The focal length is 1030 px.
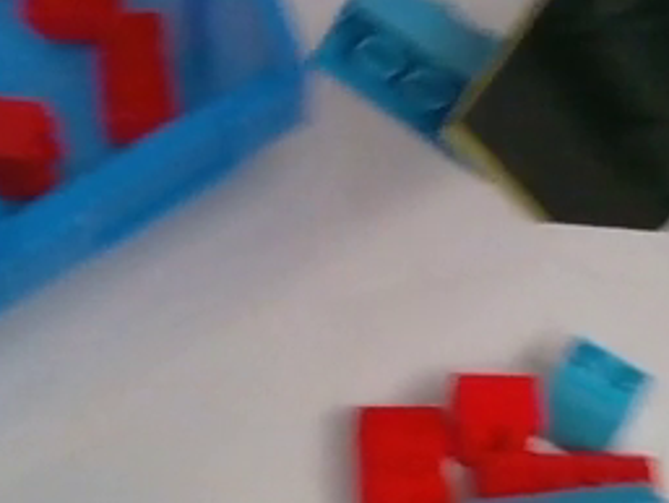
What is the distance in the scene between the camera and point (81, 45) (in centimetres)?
49.1

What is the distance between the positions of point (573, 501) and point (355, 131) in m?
0.204

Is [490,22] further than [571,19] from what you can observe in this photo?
Yes

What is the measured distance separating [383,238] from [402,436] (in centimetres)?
9.9

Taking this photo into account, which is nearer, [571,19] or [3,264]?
[571,19]

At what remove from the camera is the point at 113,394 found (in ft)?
1.309

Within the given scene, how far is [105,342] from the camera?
0.410 meters

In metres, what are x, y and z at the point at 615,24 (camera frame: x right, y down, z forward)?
(0.053, -0.043, 0.193)

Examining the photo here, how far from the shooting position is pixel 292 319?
42.1cm

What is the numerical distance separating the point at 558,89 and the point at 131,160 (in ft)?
0.680

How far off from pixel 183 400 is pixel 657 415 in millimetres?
183

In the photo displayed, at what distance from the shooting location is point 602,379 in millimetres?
382

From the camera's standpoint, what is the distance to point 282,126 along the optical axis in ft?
1.425

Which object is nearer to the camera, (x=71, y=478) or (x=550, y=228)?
(x=71, y=478)

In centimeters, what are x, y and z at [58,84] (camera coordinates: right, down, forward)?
(-13.1, -7.9, 47.7)

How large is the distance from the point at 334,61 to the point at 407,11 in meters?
0.027

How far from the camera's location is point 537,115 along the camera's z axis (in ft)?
0.768

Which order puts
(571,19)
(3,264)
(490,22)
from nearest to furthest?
(571,19) < (3,264) < (490,22)

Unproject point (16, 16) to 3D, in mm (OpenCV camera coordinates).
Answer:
(-159, -117, 499)

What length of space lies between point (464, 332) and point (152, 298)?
0.128 metres

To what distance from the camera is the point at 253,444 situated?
39.2 centimetres

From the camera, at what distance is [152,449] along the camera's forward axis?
0.388 meters

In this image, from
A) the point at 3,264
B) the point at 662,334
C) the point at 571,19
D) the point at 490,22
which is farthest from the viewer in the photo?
the point at 490,22
